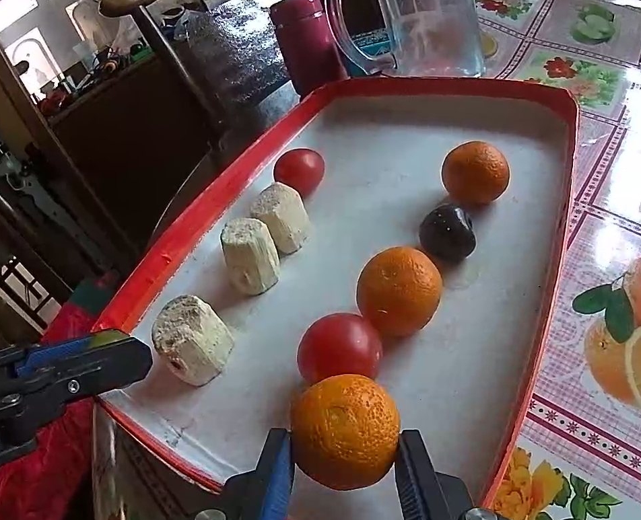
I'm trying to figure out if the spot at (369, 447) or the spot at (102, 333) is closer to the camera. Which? spot at (369, 447)
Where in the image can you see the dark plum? (447, 233)
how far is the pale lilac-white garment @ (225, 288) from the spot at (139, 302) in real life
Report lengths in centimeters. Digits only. pale lilac-white garment not found
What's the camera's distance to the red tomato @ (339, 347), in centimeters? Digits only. 14.5
